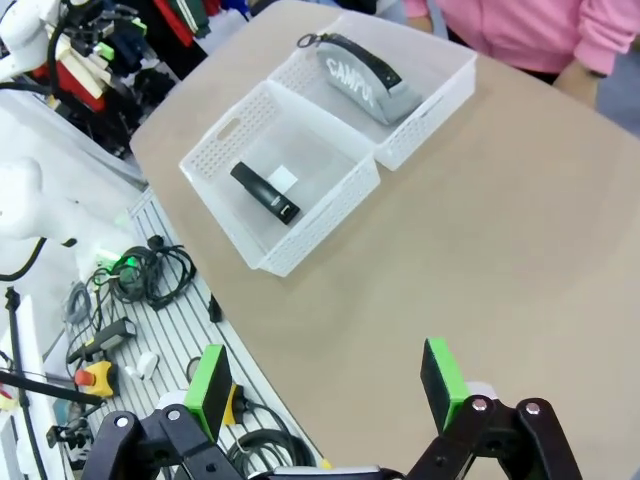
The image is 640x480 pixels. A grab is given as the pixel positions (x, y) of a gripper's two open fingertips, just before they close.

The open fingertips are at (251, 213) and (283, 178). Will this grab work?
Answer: Yes

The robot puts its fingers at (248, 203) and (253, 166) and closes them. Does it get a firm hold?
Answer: Yes

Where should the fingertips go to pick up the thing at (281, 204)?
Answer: [[256, 208], [277, 183]]

